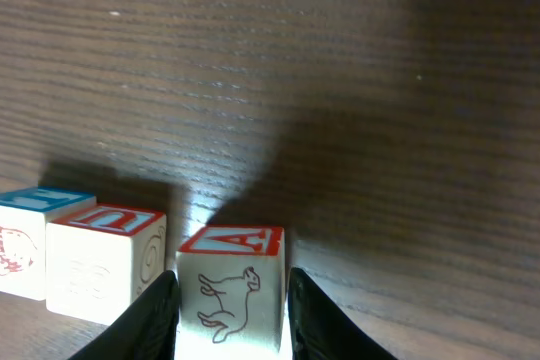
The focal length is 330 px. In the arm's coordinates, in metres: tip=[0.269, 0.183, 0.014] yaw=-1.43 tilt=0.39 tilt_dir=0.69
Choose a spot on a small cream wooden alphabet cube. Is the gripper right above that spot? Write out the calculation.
Small cream wooden alphabet cube: pixel (231, 260)
Going straight down, the gripper lands at: (226, 297)
Gap right in the image ≈ 0.003 m
Gap up in the image ≈ 0.015 m
Image right, in the arm's axes = (cos(yaw), sin(yaw)) = (cos(-1.43), sin(-1.43)) = (0.140, -0.990)
Image up, in the arm's axes = (-sin(yaw), cos(yaw)) = (0.990, 0.140)
Move = gap right × image right + gap up × image up = 0.003 × (0.140, -0.990) + 0.015 × (0.990, 0.140) = (0.015, -0.001) m
Goal = tip + move = (0.269, 0.183) + (0.015, -0.001) = (0.284, 0.182) m
Distance to move = √(0.015² + (-0.001)²) = 0.015 m
Lined up (within 0.02 m)? 0.015 < 0.02, so yes
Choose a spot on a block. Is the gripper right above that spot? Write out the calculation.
Block: pixel (106, 240)
Going straight down, the gripper lands at: (226, 297)
Gap right in the image ≈ -0.037 m
Gap up in the image ≈ 0.016 m
Image right, in the arm's axes = (cos(yaw), sin(yaw)) = (cos(-1.43), sin(-1.43)) = (0.140, -0.990)
Image up, in the arm's axes = (-sin(yaw), cos(yaw)) = (0.990, 0.140)
Move = gap right × image right + gap up × image up = -0.037 × (0.140, -0.990) + 0.016 × (0.990, 0.140) = (0.011, 0.039) m
Goal = tip + move = (0.269, 0.183) + (0.011, 0.039) = (0.280, 0.222) m
Distance to move = √(0.011² + 0.039²) = 0.041 m
Lined up (within 0.02 m)? 0.041 ≥ 0.02, so no
